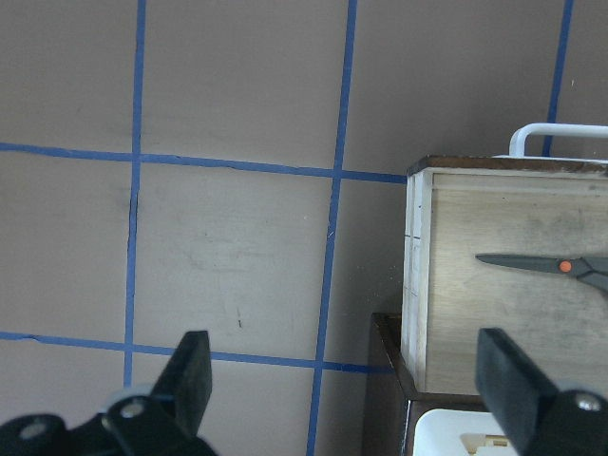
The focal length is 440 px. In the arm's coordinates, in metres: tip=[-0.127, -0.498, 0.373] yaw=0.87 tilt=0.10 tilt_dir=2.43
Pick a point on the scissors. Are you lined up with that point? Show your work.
Scissors: at (590, 270)
Where the gripper would land: (328, 225)
Offset right in the picture ≈ 0.238 m
Offset up in the picture ≈ -0.032 m
Picture right, in the arm's axes = (cos(yaw), sin(yaw)) = (cos(0.87), sin(0.87)) = (0.645, 0.764)
Picture up, in the arm's axes = (-sin(yaw), cos(yaw)) = (-0.764, 0.645)
Move = offset right · picture right + offset up · picture up = 0.238 · (0.645, 0.764) + (-0.032) · (-0.764, 0.645) = (0.178, 0.161) m
New position = tip + move = (-0.127, -0.498) + (0.178, 0.161) = (0.051, -0.337) m
Distance to move = √(0.178² + 0.161²) = 0.240 m
Lined up (within 0.02 m)? 0.240 ≥ 0.02, so no
